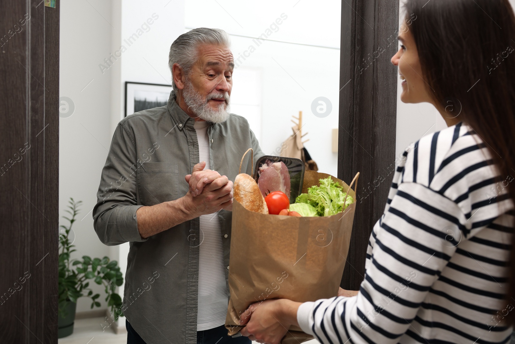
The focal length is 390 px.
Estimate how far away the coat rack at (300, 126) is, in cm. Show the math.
Endpoints: (299, 111), (307, 141)
Actual size ≈ 33.6 cm
Size in the image = √((307 - 299)² + (141 - 111)²) = 31 px
Distance from the camera = focal length · actual size / size in the image = 390 · 33.6 / 31 = 422.7 cm
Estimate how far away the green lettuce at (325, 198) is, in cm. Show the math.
Endpoints: (302, 216), (341, 185)
Actual size ≈ 11.9 cm
Size in the image = √((341 - 302)² + (216 - 185)²) = 50 px
Distance from the camera = focal length · actual size / size in the image = 390 · 11.9 / 50 = 92.8 cm
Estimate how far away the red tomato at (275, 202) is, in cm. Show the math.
Endpoints: (264, 200), (289, 200)
Actual size ≈ 5.7 cm
Size in the image = 289 - 264 = 25 px
Distance from the camera = focal length · actual size / size in the image = 390 · 5.7 / 25 = 88.9 cm
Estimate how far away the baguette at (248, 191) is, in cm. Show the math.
Endpoints: (241, 173), (260, 212)
Actual size ≈ 9.6 cm
Size in the image = √((260 - 241)² + (212 - 173)²) = 43 px
Distance from the camera = focal length · actual size / size in the image = 390 · 9.6 / 43 = 87.1 cm
